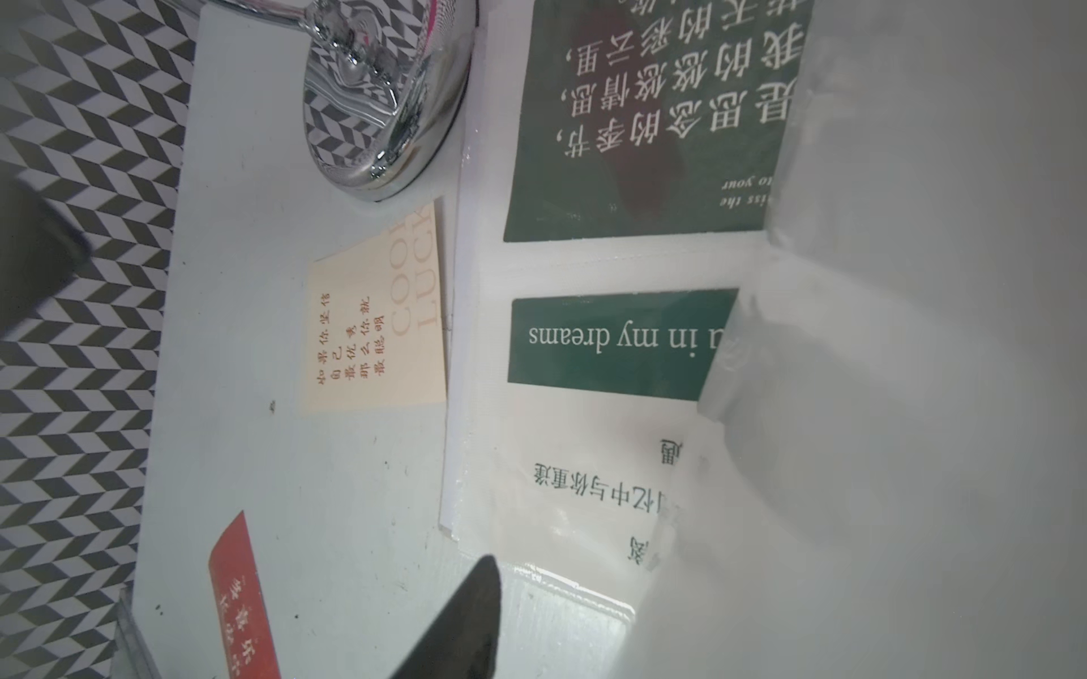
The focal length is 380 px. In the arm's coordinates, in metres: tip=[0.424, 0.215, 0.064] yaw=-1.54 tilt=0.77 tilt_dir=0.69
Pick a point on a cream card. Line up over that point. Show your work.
Cream card: pixel (379, 329)
Spot straight below the gripper: (649, 508)
Error right in the image ≈ -0.176 m
Error up in the image ≈ 0.077 m
Image right, in the arm's axes = (cos(yaw), sin(yaw)) = (cos(-1.54), sin(-1.54)) = (0.031, -1.000)
Image up, in the arm's axes = (-sin(yaw), cos(yaw)) = (1.000, 0.031)
Move = error right * image right + error up * image up = -0.176 * (0.031, -1.000) + 0.077 * (1.000, 0.031) = (0.072, 0.178) m
Target = tip + move = (0.424, 0.215) + (0.072, 0.178) = (0.496, 0.393) m
Length of the move = sqrt(0.072^2 + 0.178^2) = 0.192 m
Already lined up (within 0.02 m)? 0.192 >= 0.02, so no
